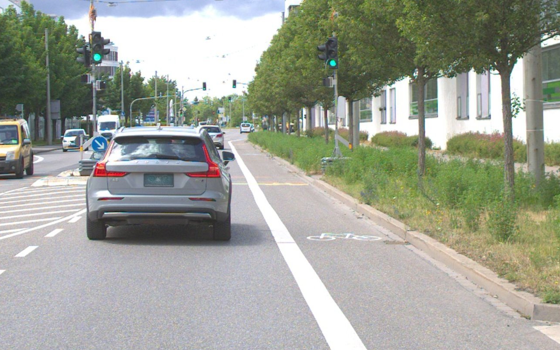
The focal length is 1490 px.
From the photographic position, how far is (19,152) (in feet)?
145

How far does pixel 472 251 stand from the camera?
16.4 metres

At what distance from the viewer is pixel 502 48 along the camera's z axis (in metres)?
21.9

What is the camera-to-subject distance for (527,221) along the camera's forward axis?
62.8ft

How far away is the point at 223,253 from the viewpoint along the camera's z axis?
17494mm

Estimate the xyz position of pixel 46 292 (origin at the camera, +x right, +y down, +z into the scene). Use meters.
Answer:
(-2.09, 1.04, 13.22)

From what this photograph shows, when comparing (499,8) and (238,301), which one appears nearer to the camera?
(238,301)

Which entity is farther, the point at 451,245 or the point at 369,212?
the point at 369,212

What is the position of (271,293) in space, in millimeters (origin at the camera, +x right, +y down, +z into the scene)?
(-77, 1063, 13429)

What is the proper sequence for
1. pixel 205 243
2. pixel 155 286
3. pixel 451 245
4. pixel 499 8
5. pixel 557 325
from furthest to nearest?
pixel 499 8
pixel 205 243
pixel 451 245
pixel 155 286
pixel 557 325

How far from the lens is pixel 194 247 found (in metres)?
18.1

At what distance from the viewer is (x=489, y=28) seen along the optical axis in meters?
22.0

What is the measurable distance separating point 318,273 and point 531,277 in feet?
8.66

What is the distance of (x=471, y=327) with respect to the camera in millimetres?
11263

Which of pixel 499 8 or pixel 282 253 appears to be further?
pixel 499 8

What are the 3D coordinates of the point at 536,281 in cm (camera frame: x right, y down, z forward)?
(222, 92, 1300)

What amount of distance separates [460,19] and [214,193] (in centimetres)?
588

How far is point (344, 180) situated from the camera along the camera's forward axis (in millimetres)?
35337

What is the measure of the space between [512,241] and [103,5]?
27.8m

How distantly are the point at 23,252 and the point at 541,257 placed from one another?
6392 millimetres

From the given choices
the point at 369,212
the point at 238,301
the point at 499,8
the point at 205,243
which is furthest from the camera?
the point at 369,212

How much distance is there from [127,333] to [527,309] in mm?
3486

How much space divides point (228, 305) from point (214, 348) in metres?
2.36
